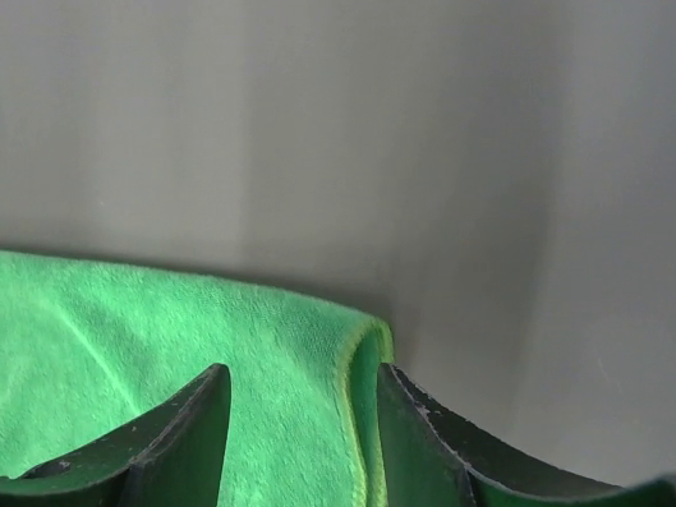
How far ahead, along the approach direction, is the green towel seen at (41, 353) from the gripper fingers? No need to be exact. Close to 7 cm.
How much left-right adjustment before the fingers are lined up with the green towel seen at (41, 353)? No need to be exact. Just about 14 cm to the left.
